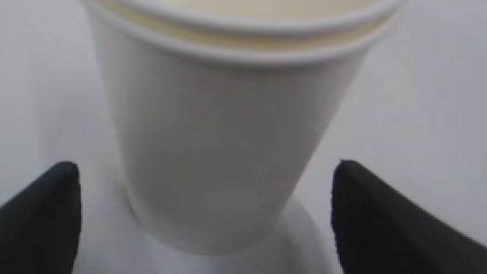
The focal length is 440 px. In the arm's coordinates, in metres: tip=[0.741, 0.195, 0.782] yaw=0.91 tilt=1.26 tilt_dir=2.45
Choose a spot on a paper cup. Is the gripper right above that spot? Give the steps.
Paper cup: at (229, 100)
Going straight down, the gripper lands at: (200, 237)
Error right in the picture ≈ -0.001 m
Error up in the picture ≈ -0.016 m (measured parallel to the ground, though from here the point appears above the landing spot)
Picture right, in the arm's axes = (cos(yaw), sin(yaw)) = (cos(0.91), sin(0.91)) = (0.614, 0.790)
Picture up, in the arm's axes = (-sin(yaw), cos(yaw)) = (-0.790, 0.614)
Move = error right × picture right + error up × picture up = -0.001 × (0.614, 0.790) + (-0.016) × (-0.790, 0.614) = (0.012, -0.011) m
Goal = tip + move = (0.741, 0.195) + (0.012, -0.011) = (0.753, 0.184) m
Length of the move = √(0.012² + (-0.011)²) = 0.016 m
Lined up (within 0.02 m)? 0.016 < 0.02, so yes
